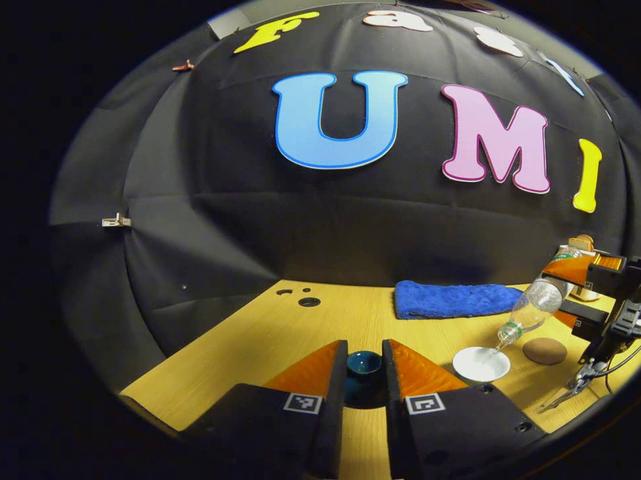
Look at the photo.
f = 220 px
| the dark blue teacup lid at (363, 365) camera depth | 11.0cm |
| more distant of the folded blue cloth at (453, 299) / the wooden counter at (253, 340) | the folded blue cloth |
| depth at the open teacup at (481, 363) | 15.8cm |
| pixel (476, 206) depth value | 39.3cm |
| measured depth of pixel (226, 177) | 49.6cm |
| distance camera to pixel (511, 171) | 33.6cm |
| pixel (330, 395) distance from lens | 7.2cm |
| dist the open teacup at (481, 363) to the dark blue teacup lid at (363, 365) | 19.1cm |
